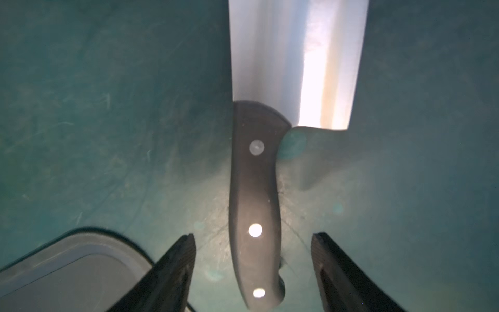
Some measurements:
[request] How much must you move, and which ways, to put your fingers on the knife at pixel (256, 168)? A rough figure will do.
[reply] 0 cm to the left, 4 cm up and 1 cm forward.
